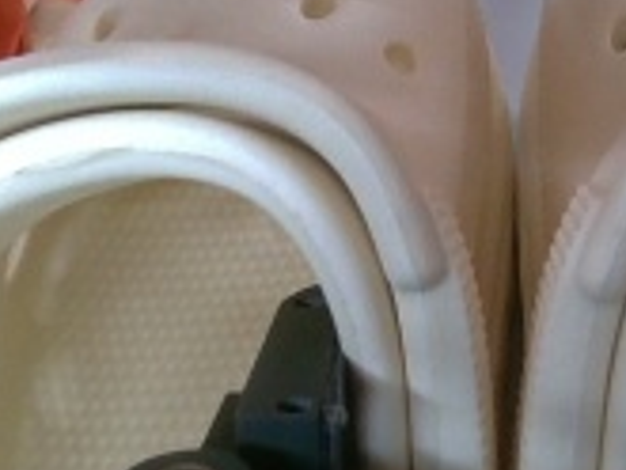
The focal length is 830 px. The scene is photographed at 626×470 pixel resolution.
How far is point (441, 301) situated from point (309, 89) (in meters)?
0.024

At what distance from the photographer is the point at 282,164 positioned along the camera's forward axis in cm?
8.3

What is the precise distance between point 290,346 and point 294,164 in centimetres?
1.9

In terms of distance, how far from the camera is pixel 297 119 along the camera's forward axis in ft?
0.269

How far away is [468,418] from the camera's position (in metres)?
0.079

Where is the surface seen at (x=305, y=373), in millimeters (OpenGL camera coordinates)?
(-1, -14, -82)

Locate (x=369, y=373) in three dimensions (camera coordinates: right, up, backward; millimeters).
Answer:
(6, -14, -82)

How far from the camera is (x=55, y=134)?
0.089m

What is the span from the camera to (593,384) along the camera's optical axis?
7.3cm

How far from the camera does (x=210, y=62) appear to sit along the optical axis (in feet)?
0.274

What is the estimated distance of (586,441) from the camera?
0.074m

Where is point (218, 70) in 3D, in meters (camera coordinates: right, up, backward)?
(-0.009, 0.016, -0.083)

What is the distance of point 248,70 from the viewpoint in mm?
83

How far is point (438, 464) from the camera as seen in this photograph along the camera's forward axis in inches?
3.15
